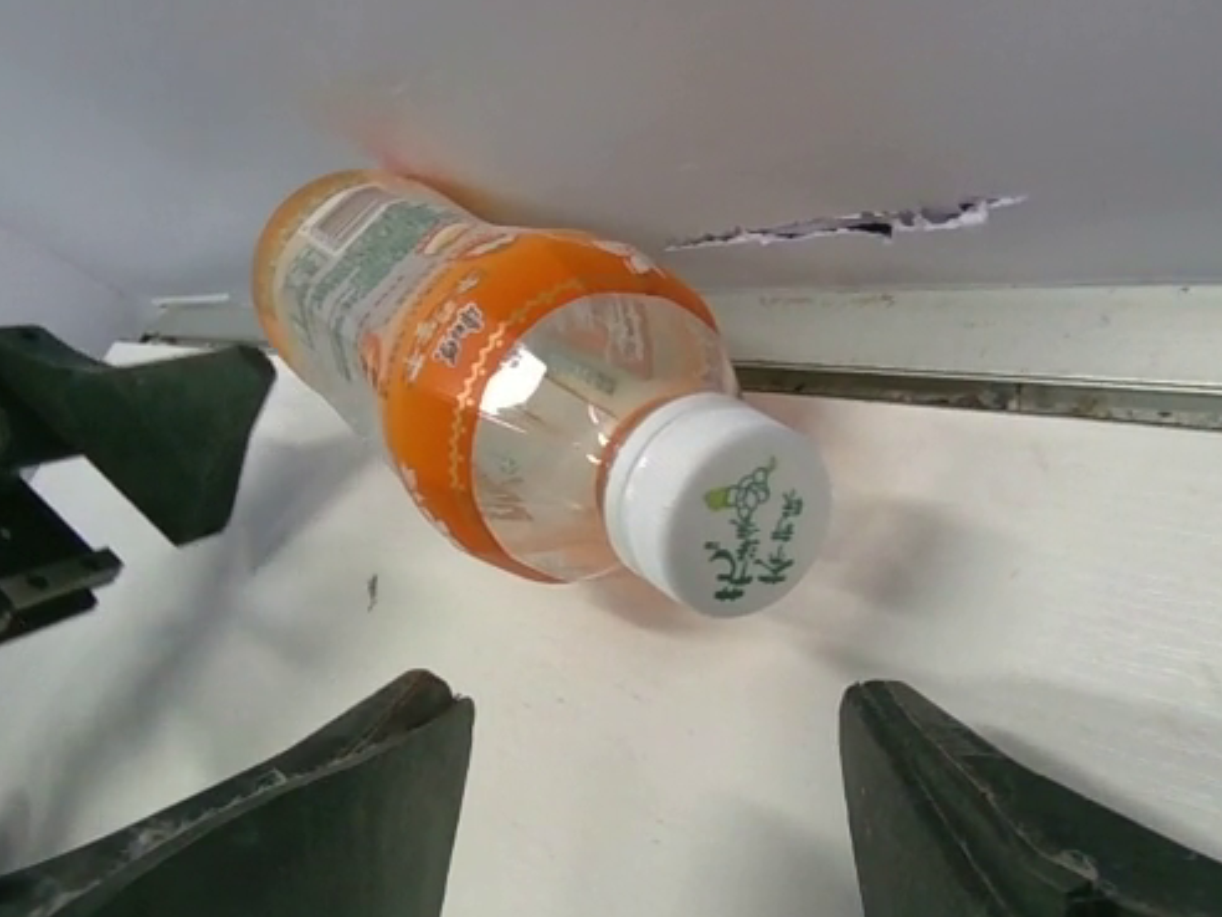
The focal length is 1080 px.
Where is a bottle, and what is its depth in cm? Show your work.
Location: (510, 354)
Edge pixels: (489, 560), (588, 237)
Span in pixels = sqrt((588 - 489)^2 + (560 - 237)^2) = 338 px
Actual span ≈ 5.7 cm
Distance from the camera = focal length * actual span / span in pixels = 1080 * 5.7 / 338 = 18.2 cm
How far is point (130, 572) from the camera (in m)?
0.458
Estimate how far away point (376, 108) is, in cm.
27.6
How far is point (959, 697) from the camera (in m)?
0.156
